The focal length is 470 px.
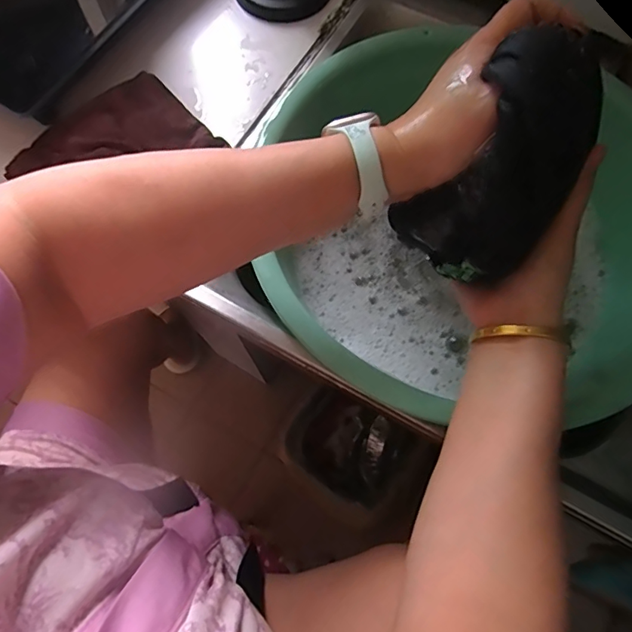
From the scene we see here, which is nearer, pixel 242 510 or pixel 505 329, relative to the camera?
pixel 505 329

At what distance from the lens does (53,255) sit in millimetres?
243

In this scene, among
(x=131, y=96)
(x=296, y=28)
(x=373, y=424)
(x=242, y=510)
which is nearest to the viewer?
(x=131, y=96)

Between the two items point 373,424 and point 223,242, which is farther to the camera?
point 373,424

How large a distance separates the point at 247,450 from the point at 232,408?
111mm

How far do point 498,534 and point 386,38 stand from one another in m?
0.445

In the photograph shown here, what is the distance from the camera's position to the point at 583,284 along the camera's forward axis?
49.9 centimetres

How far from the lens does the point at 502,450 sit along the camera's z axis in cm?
28.7

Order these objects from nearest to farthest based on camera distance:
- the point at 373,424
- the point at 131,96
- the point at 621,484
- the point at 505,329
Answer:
the point at 505,329 → the point at 621,484 → the point at 131,96 → the point at 373,424

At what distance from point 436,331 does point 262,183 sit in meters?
0.273

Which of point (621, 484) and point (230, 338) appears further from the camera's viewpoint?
point (230, 338)

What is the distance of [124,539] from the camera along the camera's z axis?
272mm

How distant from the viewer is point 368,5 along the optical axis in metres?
0.514

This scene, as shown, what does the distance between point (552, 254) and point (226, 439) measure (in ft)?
3.176

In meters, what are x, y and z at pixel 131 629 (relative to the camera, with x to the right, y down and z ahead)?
(-0.095, 0.161, 0.243)

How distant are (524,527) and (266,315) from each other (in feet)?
0.803

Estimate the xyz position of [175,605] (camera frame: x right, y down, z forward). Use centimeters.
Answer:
(-7.8, 16.2, 26.5)

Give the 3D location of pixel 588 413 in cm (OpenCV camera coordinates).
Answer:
(21.3, 7.6, 37.1)

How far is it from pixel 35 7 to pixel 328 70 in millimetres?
281

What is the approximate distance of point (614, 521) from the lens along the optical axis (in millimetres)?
357

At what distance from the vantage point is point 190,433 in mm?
1164

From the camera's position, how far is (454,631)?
25.2cm

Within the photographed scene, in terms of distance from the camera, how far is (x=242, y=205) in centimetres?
27.5
